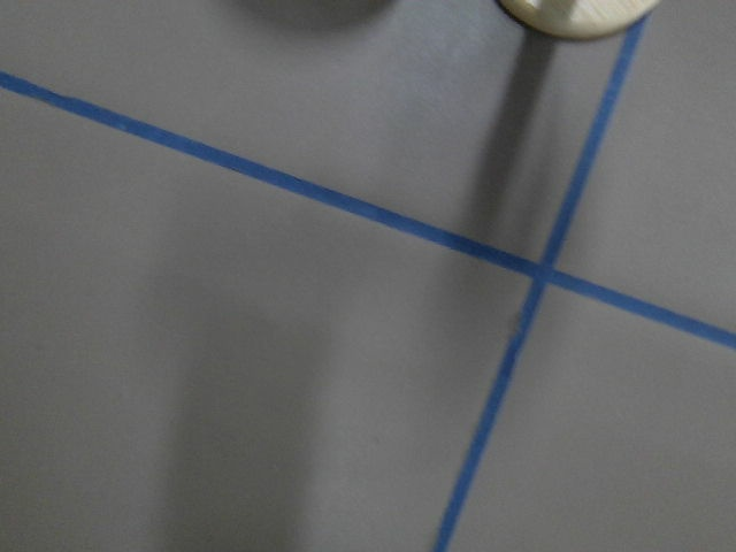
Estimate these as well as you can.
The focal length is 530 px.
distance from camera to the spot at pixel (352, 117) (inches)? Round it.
14 inches

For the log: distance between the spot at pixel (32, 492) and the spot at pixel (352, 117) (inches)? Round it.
13 inches

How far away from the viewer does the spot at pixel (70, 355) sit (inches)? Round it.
14 inches

